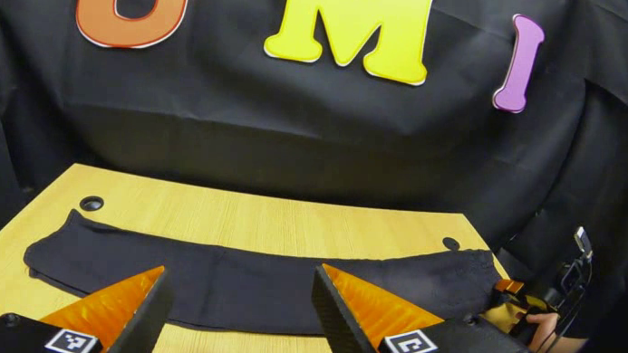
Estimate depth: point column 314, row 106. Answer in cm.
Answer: 56.7 centimetres
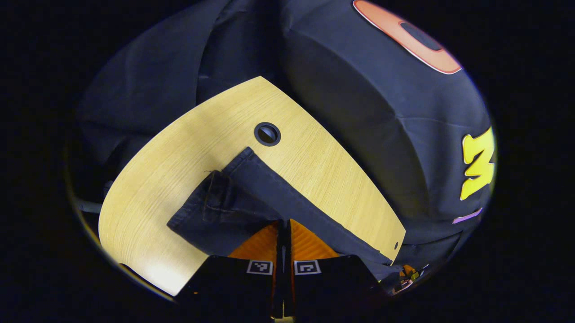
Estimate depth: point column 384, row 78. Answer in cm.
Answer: 18.3 centimetres
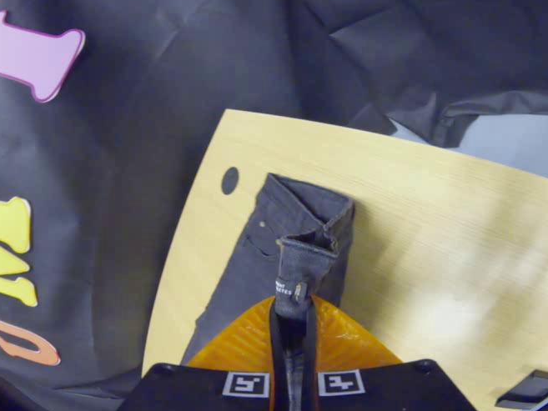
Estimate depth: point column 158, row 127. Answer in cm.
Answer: 51.2 centimetres
